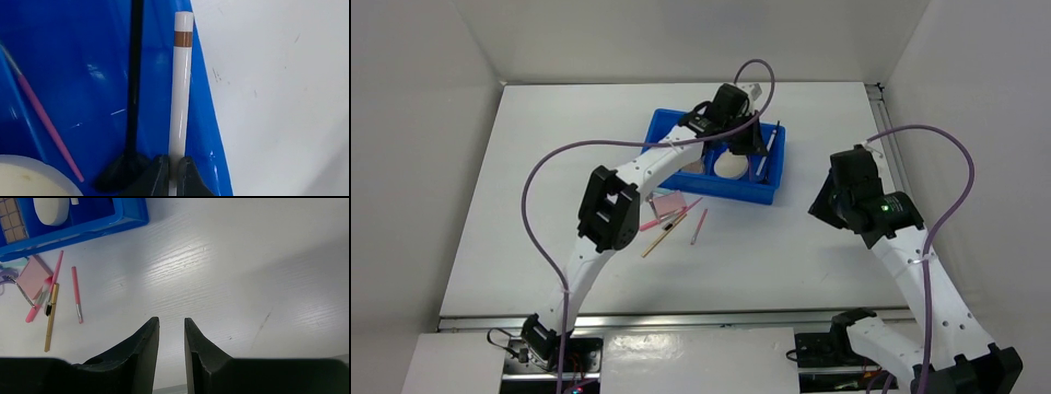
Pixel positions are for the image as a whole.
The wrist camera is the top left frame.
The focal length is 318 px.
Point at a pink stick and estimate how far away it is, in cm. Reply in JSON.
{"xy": [48, 122], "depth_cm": 20.2}
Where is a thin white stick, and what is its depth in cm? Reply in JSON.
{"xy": [182, 77], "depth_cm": 12.3}
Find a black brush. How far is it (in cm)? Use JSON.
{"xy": [135, 53], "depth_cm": 18.3}
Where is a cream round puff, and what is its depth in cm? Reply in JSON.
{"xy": [0, 186], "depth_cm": 14.2}
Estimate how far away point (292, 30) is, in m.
0.34
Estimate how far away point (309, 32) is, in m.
0.36
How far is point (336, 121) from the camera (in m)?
0.41
